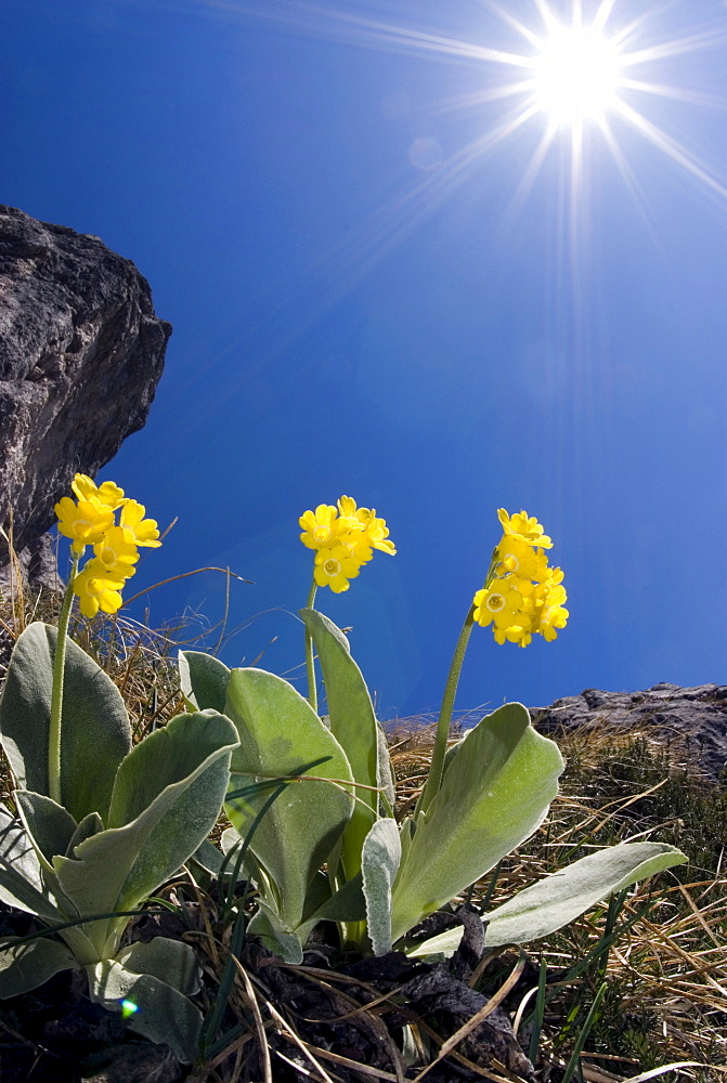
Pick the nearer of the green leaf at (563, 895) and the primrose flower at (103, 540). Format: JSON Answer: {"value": "primrose flower"}
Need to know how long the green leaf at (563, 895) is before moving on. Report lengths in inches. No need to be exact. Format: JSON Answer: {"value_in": 4}
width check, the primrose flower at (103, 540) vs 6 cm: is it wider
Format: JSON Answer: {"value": false}
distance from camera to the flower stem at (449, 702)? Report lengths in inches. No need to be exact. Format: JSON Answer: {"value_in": 12}
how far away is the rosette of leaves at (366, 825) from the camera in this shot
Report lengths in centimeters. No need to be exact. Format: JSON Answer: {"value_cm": 31}
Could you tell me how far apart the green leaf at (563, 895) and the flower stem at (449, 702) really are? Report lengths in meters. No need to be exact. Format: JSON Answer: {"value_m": 0.07}
